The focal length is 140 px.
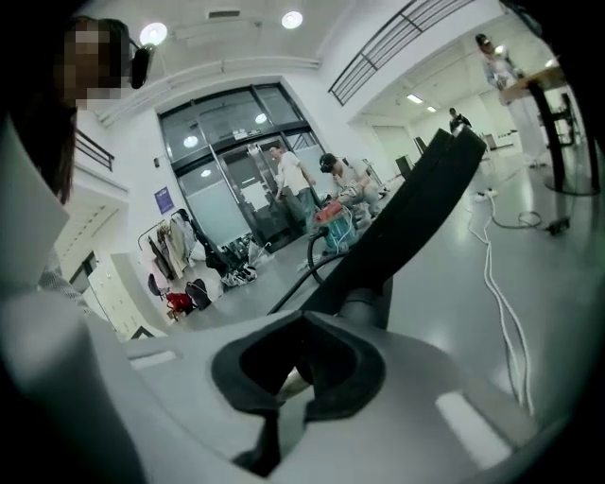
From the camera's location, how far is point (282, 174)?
315.4 centimetres

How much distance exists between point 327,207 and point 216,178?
2.727 metres

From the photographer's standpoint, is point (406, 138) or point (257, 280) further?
point (406, 138)

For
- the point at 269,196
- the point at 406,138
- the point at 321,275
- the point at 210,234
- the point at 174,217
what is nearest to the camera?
the point at 321,275

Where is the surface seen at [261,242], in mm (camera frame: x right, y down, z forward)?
(-894, 41, 3008)

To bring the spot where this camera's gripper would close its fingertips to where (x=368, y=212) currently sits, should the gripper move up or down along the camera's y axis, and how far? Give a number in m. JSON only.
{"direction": "up", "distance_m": 0.435}

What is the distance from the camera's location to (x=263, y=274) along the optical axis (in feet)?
6.345

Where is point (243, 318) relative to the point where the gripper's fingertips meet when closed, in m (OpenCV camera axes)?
(-0.476, 0.580, 0.923)

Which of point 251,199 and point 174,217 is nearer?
point 174,217

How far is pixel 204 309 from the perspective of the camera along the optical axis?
1.670 m

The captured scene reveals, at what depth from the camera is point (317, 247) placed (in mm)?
1865

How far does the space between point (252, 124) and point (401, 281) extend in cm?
433.5

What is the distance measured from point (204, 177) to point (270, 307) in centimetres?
306.7

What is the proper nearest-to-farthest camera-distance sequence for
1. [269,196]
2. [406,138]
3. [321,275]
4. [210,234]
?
[321,275]
[210,234]
[269,196]
[406,138]

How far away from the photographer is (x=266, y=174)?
9.947 ft

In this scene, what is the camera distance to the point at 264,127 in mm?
3064

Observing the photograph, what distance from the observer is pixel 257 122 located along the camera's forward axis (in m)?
2.993

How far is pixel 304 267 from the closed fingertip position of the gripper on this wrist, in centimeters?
131.2

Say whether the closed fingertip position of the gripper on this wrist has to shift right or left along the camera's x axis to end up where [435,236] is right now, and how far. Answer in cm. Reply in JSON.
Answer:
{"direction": "right", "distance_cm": 88.3}

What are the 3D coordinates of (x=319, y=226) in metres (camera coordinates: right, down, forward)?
(0.157, -0.129, 1.277)

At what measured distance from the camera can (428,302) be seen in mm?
428

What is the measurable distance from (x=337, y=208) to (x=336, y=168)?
638 millimetres

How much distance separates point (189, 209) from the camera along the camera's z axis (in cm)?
240.1

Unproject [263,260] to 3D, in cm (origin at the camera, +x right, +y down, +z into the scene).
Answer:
(-73.4, 37.0, 258.0)

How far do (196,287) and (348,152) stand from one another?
4.621 metres

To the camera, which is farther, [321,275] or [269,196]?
[269,196]

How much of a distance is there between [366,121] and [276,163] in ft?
12.595
